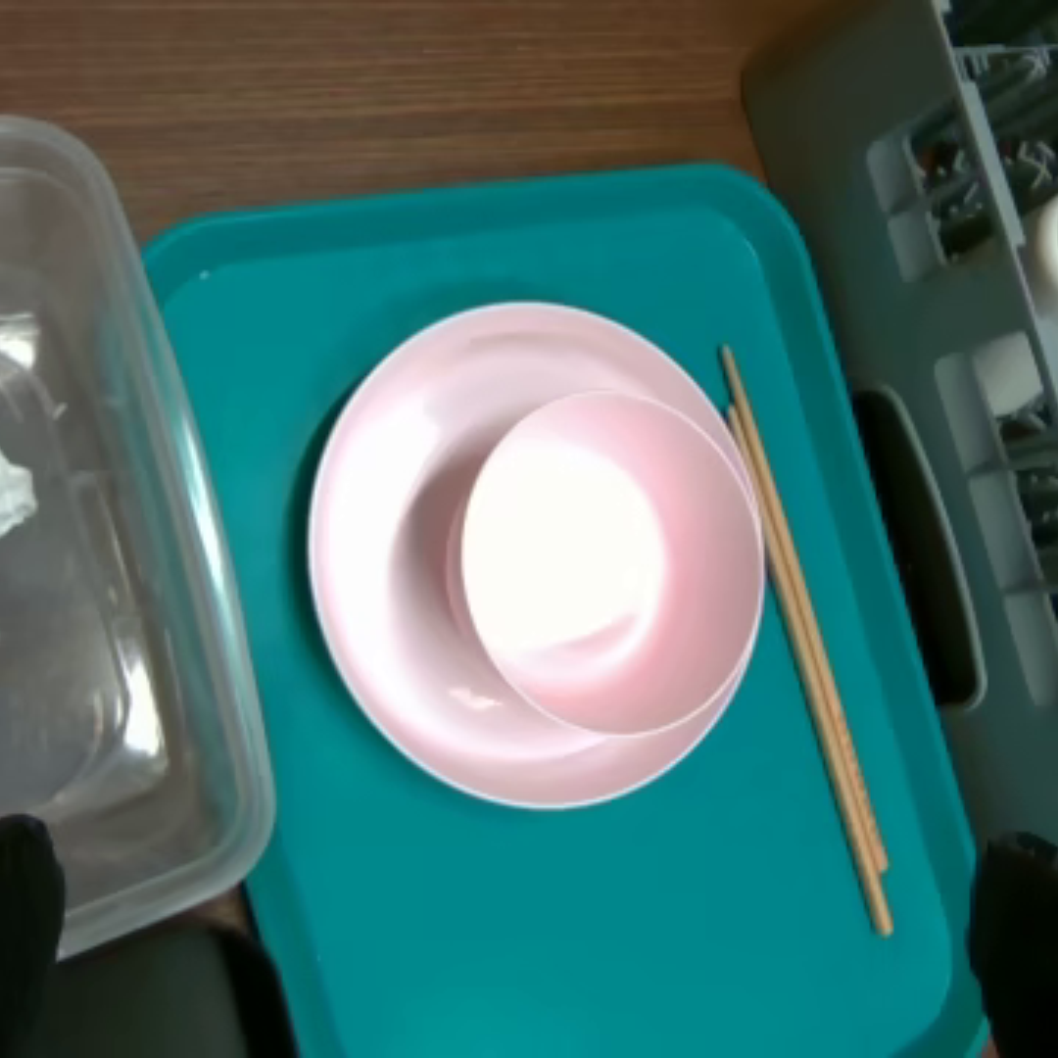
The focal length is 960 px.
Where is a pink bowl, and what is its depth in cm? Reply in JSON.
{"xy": [612, 548], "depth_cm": 37.8}
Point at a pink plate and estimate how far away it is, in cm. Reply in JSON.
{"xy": [521, 354], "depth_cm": 36.5}
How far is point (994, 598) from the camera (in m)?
0.408
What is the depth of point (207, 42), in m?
0.349
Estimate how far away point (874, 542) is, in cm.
43.1
